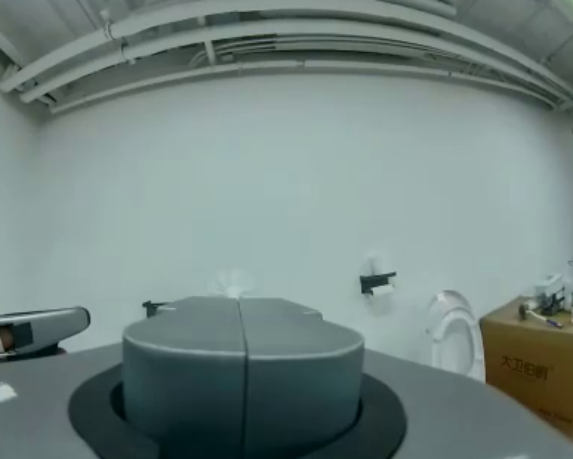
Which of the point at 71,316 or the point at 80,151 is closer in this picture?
the point at 71,316

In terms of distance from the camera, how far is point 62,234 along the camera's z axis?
0.966m

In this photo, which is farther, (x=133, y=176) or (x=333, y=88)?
(x=333, y=88)

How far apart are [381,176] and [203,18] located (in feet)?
4.435

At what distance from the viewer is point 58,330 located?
0.121m

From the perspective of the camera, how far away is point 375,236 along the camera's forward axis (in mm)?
1240

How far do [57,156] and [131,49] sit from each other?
3.072ft

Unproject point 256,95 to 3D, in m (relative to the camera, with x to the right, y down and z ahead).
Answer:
(-0.160, -0.845, 1.271)

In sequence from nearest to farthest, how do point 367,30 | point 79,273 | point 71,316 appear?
point 71,316, point 79,273, point 367,30

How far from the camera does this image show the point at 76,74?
2.645 feet

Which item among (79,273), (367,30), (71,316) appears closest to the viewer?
(71,316)

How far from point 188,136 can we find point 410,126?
4.783 feet

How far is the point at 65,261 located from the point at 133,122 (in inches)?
39.55

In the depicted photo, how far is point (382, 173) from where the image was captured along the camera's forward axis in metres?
1.307

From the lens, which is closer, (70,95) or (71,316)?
(71,316)

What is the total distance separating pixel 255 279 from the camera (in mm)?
1111

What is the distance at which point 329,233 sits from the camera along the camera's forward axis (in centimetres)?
120.4

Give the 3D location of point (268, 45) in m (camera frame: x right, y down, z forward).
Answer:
(-0.064, -1.177, 1.185)

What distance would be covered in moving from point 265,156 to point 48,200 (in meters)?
1.509

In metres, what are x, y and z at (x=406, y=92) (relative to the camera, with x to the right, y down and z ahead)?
(0.924, -0.986, 1.454)

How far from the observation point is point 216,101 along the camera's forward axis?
122.9cm

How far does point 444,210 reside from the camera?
133.6cm

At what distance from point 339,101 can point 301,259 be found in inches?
40.91
